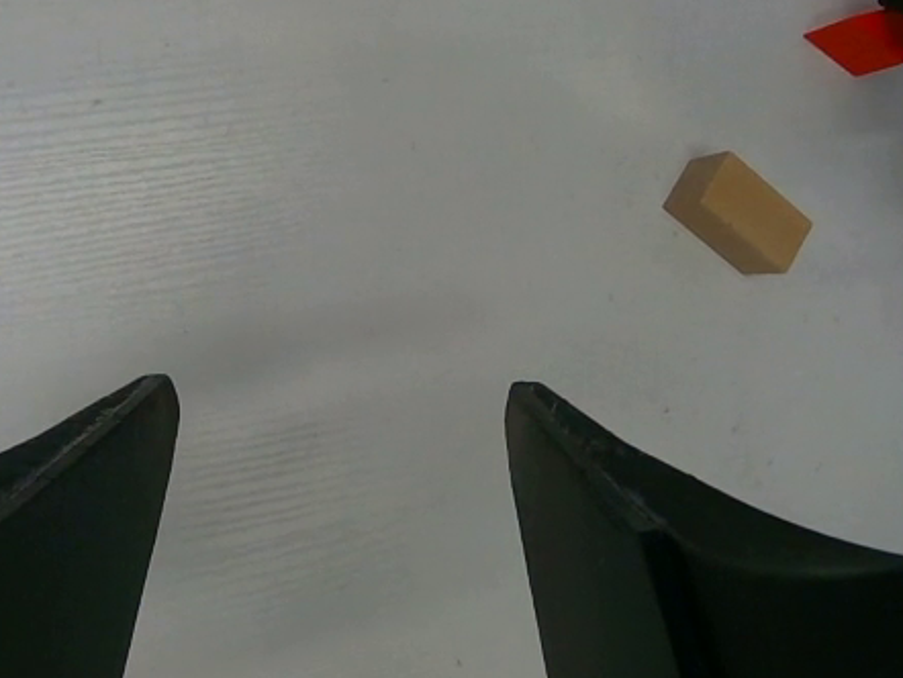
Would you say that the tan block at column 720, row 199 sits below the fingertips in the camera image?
No
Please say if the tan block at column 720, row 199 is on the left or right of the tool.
Right
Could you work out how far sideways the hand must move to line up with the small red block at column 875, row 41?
Right by 217 mm
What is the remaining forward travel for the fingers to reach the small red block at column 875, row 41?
~216 mm
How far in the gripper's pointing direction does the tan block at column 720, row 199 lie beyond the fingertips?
~146 mm
